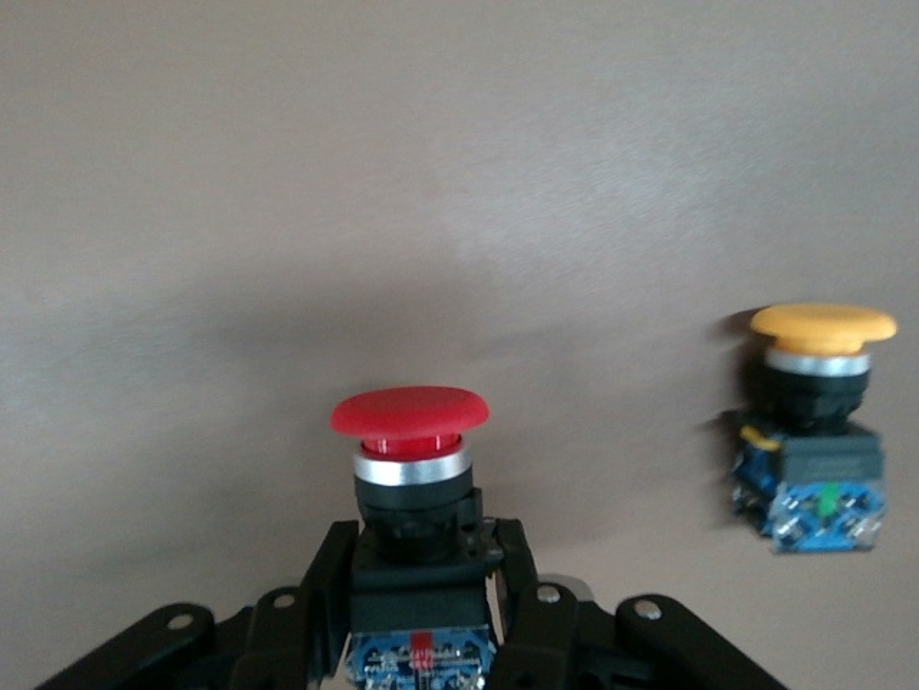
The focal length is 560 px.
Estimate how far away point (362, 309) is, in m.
0.191
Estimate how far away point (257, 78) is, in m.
0.180
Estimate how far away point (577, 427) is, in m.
0.199
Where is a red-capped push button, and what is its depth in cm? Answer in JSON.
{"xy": [412, 423], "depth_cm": 13.1}
